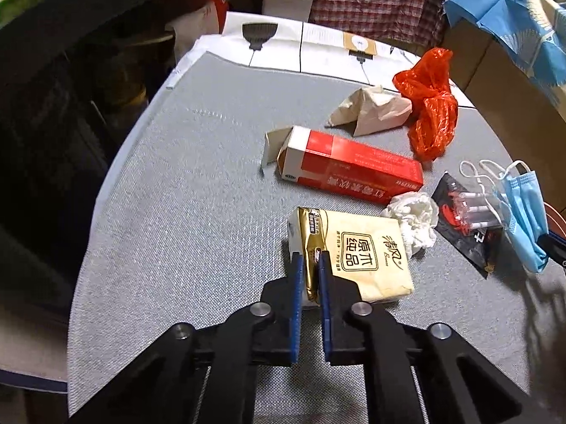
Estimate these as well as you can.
Order the grey table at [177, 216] and the white lidded bin by distance to the camera: which is closest?
Answer: grey table
Check whether the red carton measures more than 6 cm from side to side.
Answer: No
I'd like the distance from the camera to the red carton. Use cm. Number only.
Answer: 18.0
What's the depth of the mask in this frame? Use cm. Number only.
Answer: 16.7
